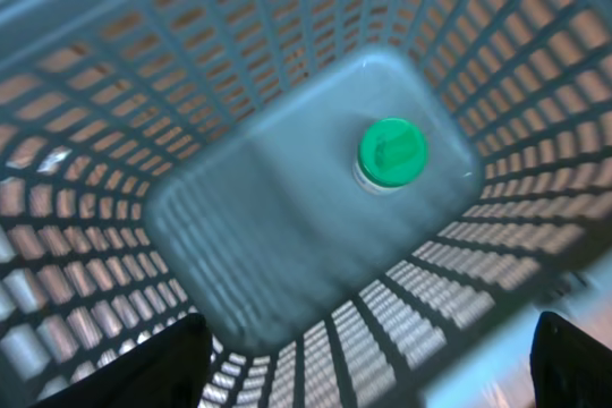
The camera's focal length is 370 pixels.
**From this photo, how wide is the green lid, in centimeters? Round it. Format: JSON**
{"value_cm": 7}

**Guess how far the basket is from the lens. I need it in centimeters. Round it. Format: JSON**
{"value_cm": 33}

